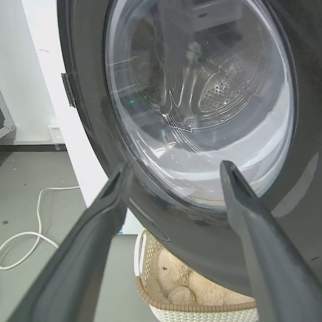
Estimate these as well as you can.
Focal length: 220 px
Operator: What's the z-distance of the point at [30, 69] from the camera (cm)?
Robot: 101
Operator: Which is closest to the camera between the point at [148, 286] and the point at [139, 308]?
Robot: point at [148, 286]
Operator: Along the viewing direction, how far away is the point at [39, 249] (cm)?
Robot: 71
